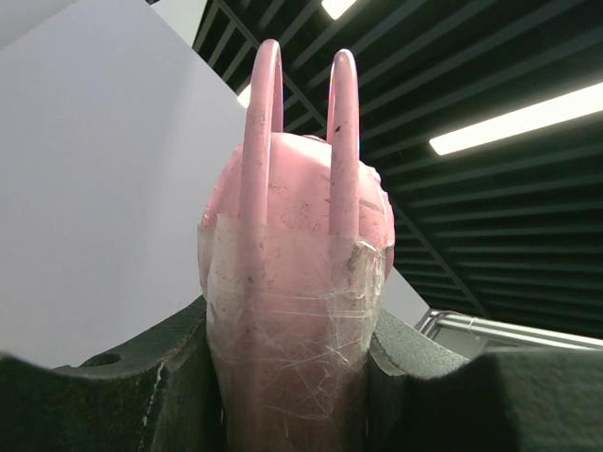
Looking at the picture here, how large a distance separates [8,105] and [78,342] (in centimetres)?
42.5

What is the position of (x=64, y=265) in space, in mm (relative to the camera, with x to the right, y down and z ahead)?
(-418, 69, 721)

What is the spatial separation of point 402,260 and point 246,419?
3344 millimetres

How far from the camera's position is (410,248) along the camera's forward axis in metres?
3.10

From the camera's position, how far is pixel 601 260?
2.05 m

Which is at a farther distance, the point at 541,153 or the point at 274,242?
the point at 541,153

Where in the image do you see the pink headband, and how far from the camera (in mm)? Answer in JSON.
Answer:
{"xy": [294, 273], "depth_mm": 77}

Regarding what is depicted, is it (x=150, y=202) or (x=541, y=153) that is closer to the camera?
(x=150, y=202)

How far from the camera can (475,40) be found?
5.658ft

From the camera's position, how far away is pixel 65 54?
2.416 feet

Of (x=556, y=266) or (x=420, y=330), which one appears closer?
(x=420, y=330)

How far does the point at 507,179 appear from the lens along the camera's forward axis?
2.08m

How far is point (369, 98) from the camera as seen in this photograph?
2.41 metres

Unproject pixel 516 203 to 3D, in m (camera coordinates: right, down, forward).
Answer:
(1.142, -0.118, 2.130)

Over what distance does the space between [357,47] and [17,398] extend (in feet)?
7.58

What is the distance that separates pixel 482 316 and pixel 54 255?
3.13m

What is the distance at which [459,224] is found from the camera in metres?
2.59

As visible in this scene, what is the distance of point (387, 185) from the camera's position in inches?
108.47
